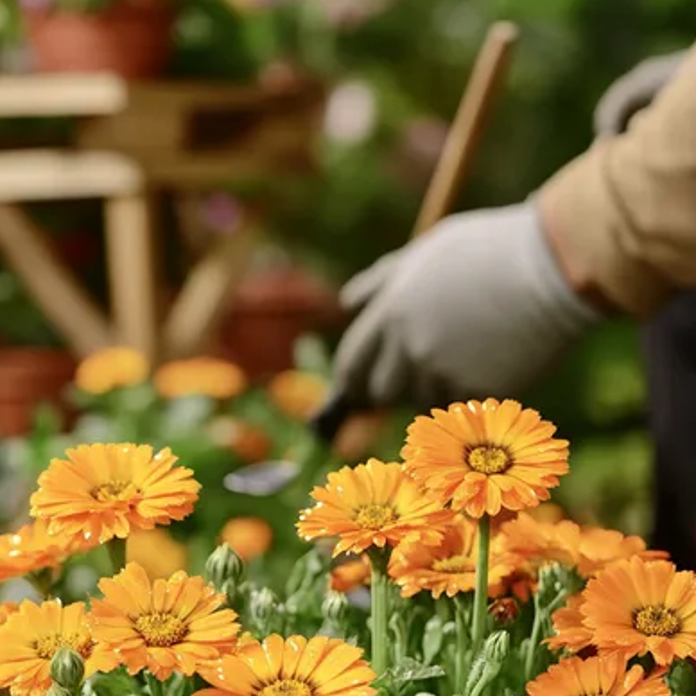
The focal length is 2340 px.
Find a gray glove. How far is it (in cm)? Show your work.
Position in the image: (460, 314)
Edges: (334, 368), (558, 269)
Span in pixels = √((558 - 334)² + (368 - 269)²) = 245 px
Real span ≈ 17.6 cm
Depth = focal length × real span / span in pixels = 2340 × 17.6 / 245 = 168.1 cm
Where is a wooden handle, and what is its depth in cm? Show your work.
Position in the image: (467, 126)
Edges: (415, 237), (506, 22)
Span in pixels = √((506 - 415)² + (237 - 22)²) = 233 px
Real span ≈ 17.4 cm
Depth = focal length × real span / span in pixels = 2340 × 17.4 / 233 = 174.7 cm
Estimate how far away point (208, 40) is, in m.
2.305
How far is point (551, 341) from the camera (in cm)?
166.1
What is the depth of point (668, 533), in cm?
175.3
